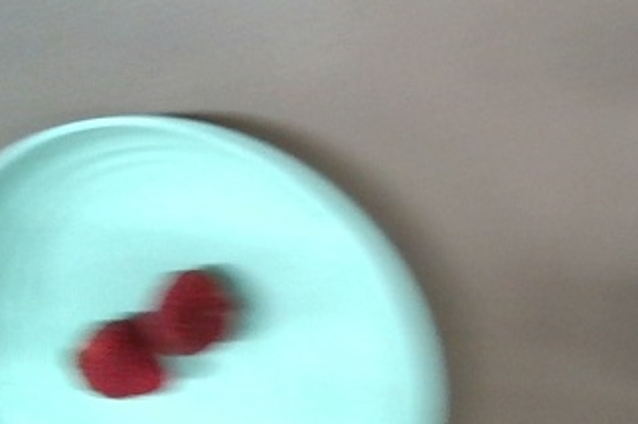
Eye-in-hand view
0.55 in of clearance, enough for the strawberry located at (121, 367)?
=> No.
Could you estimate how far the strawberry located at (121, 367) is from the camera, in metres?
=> 0.284 m.
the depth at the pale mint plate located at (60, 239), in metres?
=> 0.292 m.
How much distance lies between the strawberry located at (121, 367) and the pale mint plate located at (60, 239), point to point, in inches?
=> 2.2 in.
